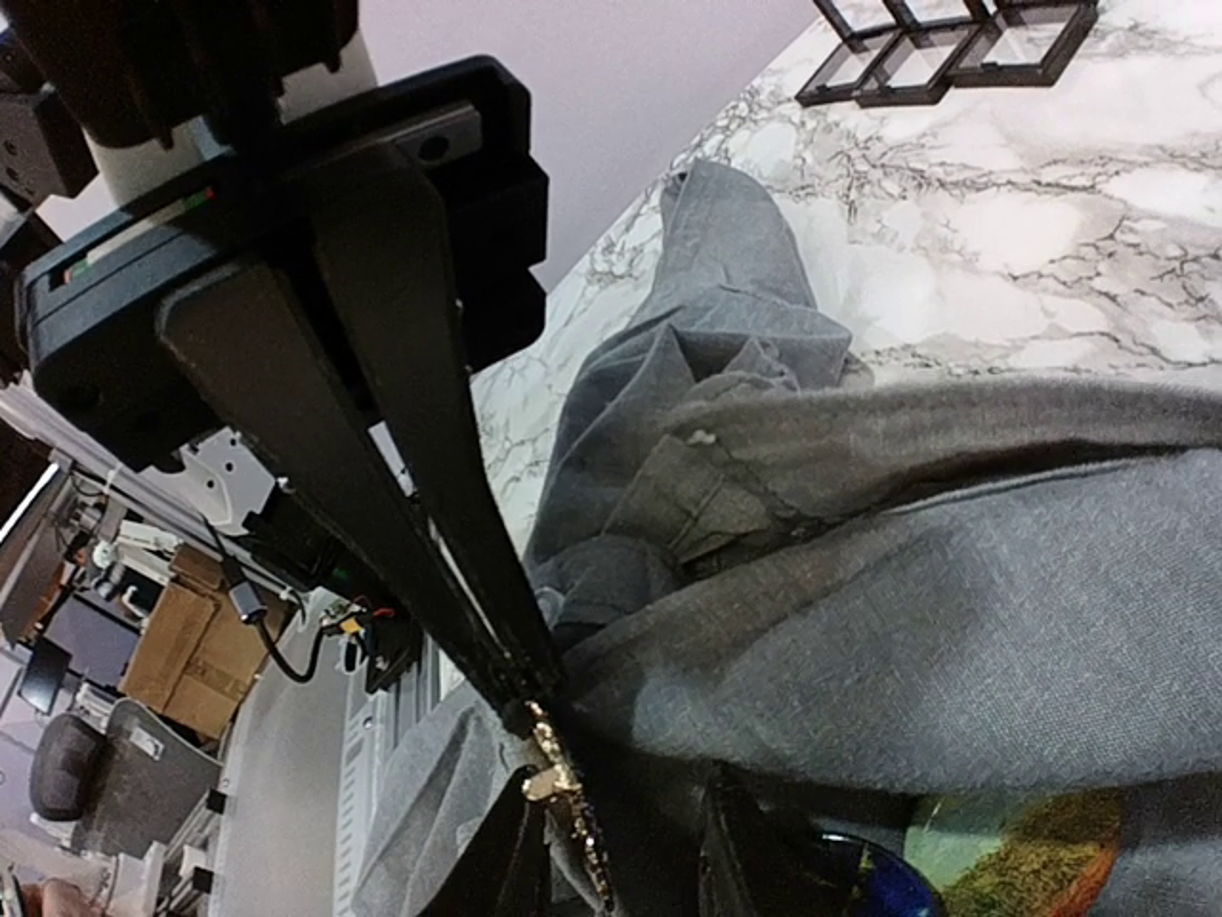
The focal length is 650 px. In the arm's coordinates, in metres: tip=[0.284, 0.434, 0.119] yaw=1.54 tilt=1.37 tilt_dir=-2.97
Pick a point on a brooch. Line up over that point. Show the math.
Brooch: at (554, 774)
Where the gripper would land: (650, 800)
Offset right in the picture ≈ 0.005 m (as if seen from straight overhead; perspective puts the point's pixel left of the landing spot)
Offset up in the picture ≈ -0.004 m
Picture right, in the arm's axes = (cos(yaw), sin(yaw)) = (cos(1.54), sin(1.54)) = (0.031, 1.000)
Picture up, in the arm's axes = (-sin(yaw), cos(yaw)) = (-1.000, 0.031)
Move = offset right × picture right + offset up × picture up = 0.005 × (0.031, 1.000) + (-0.004) × (-1.000, 0.031) = (0.004, 0.005) m
Target = tip + move = (0.284, 0.434) + (0.004, 0.005) = (0.288, 0.439) m
Length of the move = √(0.004² + 0.005²) = 0.006 m
Lined up to begin with (within 0.02 m)? 0.006 < 0.02, so yes
